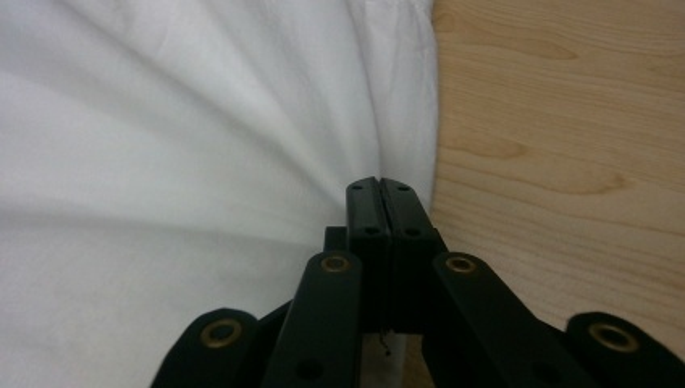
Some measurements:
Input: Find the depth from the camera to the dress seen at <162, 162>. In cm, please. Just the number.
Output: 12.1
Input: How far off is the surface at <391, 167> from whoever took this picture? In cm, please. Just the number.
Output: 11.3
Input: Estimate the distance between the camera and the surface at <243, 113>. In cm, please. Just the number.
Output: 13.0
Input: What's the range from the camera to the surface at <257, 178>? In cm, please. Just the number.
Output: 11.4
